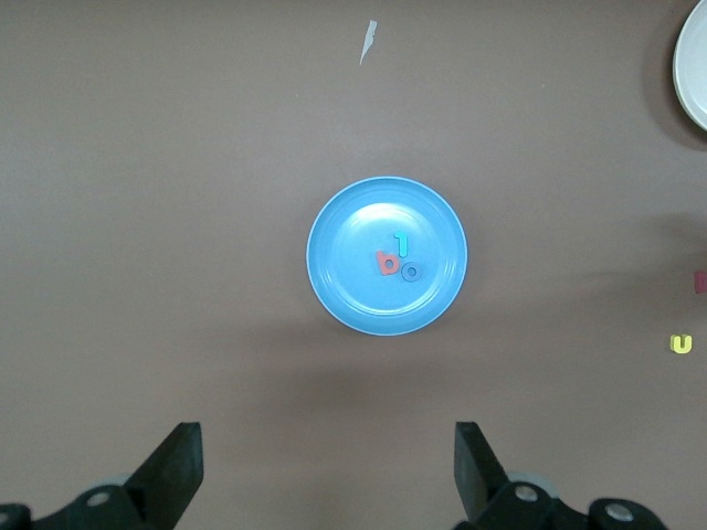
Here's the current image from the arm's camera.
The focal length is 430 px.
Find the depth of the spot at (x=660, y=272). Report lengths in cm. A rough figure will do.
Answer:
The spot at (x=660, y=272) has a depth from the camera of 55 centimeters.
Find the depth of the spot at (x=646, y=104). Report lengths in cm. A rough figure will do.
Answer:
The spot at (x=646, y=104) has a depth from the camera of 53 centimeters.
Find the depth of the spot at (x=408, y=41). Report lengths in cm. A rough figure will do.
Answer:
The spot at (x=408, y=41) has a depth from the camera of 52 centimeters.
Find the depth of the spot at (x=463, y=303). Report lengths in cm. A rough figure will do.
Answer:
The spot at (x=463, y=303) has a depth from the camera of 56 centimeters.
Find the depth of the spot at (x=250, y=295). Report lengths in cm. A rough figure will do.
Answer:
The spot at (x=250, y=295) has a depth from the camera of 56 centimeters.
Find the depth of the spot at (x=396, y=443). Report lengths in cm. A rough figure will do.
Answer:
The spot at (x=396, y=443) has a depth from the camera of 58 centimeters.
